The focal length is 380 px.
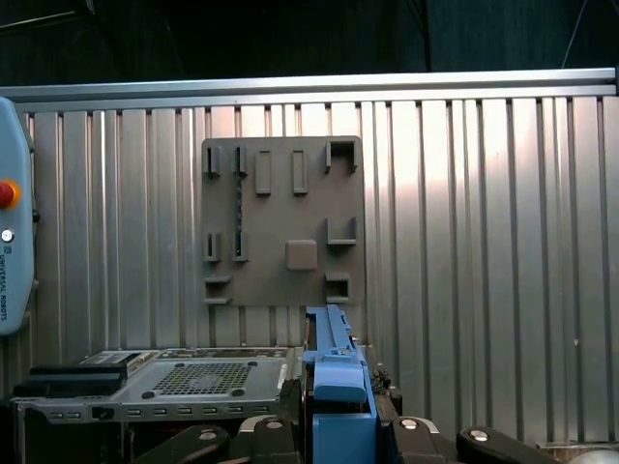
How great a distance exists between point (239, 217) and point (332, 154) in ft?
0.473

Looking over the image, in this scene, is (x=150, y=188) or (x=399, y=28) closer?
(x=150, y=188)

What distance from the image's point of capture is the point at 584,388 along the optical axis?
493mm

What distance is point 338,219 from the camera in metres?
0.491

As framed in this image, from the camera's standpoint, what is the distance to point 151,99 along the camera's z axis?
0.504 metres

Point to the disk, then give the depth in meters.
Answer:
(334, 371), 0.129 meters

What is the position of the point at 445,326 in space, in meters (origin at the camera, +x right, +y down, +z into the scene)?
(0.177, 0.117, 0.496)

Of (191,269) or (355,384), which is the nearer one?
(355,384)

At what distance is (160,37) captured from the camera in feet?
4.419

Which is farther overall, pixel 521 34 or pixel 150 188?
pixel 521 34

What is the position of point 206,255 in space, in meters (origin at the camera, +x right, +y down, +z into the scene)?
(-0.128, 0.024, 0.473)

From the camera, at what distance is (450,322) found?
1.628 feet

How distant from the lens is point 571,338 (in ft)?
1.622

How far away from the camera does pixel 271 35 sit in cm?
133.9

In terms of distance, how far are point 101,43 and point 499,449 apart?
1654 millimetres

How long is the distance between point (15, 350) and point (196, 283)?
0.258 metres

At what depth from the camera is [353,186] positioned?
1.620 ft

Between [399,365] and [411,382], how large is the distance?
0.086ft
